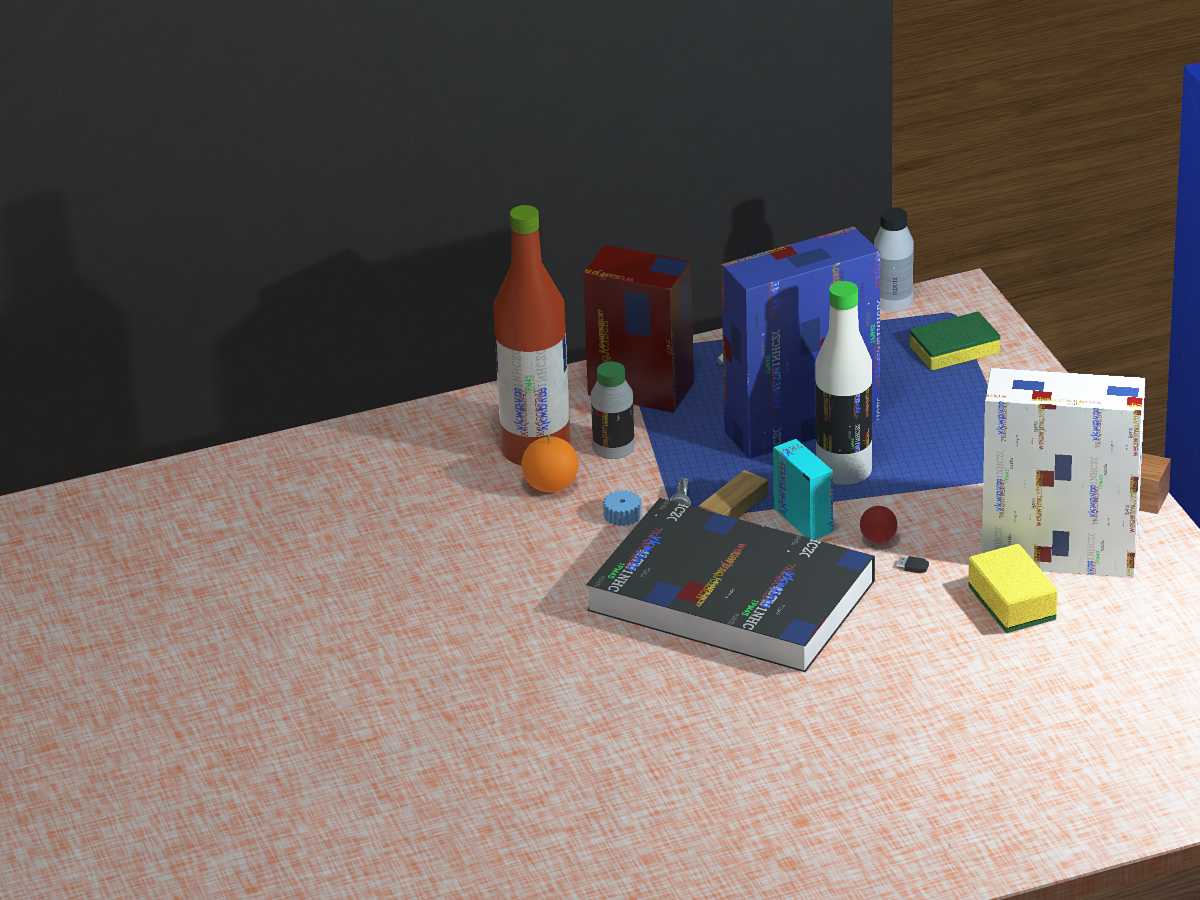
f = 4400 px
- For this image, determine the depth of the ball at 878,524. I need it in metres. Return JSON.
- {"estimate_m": 4.62}
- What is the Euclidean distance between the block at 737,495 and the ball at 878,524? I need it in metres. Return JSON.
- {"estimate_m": 0.16}
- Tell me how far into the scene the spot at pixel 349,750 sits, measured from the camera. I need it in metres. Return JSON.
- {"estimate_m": 4.38}
